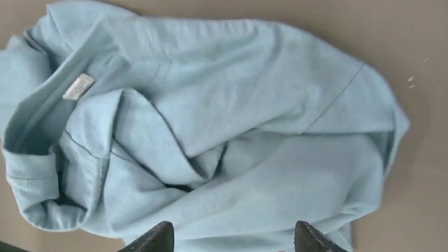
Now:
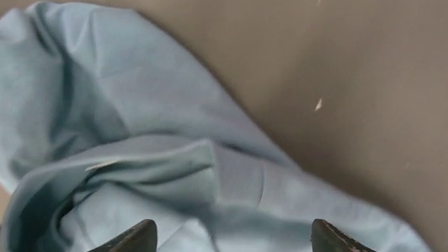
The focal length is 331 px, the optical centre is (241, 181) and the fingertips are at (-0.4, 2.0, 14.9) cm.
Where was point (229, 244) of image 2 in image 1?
[166, 103]
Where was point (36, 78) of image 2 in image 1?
[30, 65]
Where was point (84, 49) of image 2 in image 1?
[51, 33]
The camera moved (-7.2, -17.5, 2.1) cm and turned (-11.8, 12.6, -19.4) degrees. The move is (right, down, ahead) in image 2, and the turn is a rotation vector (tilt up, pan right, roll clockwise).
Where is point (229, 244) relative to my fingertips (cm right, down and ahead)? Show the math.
In image 1: (166, 103)
Lens distortion: small
With the camera's turn undone = (166, 103) rotated by (11.8, -12.6, 19.4) degrees = (124, -20)
Parallax in y = -20 - 244 = -264 px
Pixels from centre = -20 - 181 = -201 px
Depth = (focal length * move down - pixels from centre * move ahead) / parallax = (331 * (-17.5) - (-201) * 2.1) / (-264) = (-5792.5 - (-422.1)) / (-264) = -5370.4 / (-264) = 20.3 cm
Right of the camera = (x - centre x) * depth / focal length = (229 - 241) * 20.3 / 331 = -0.7 cm
Down from the camera = (y - centre y) * depth / focal length = (244 - 181) * 20.3 / 331 = 3.9 cm
From the fingertips = (right, down, depth) - fingertips = (-0.7, 3.9, 20.3) - (-0.4, 2.0, 14.9) = (-0.3, 1.9, 5.4) cm
If I closed now, would that point be between the fingertips? no
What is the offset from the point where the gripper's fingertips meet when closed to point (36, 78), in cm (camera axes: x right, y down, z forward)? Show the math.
In image 1: (30, 65)
Lens distortion: small
With the camera's turn undone = (30, 65) rotated by (11.8, -12.6, 19.4) degrees = (-46, -155)
Parallax in y = -155 - 78 = -233 px
Pixels from centre = -155 - 181 = -336 px
Depth = (focal length * move down - pixels from centre * move ahead) / parallax = (331 * (-17.5) - (-336) * 2.1) / (-233) = (-5792.5 - (-705.6)) / (-233) = -5086.9 / (-233) = 21.8 cm
Right of the camera ~ -13.7 cm
Down from the camera ~ -6.9 cm
From the fingertips = (right, down, depth) - fingertips = (-13.7, -6.9, 21.8) - (-0.4, 2.0, 14.9) = (-13.3, -8.9, 6.9) cm
If I closed now, would that point be between the fingertips? no
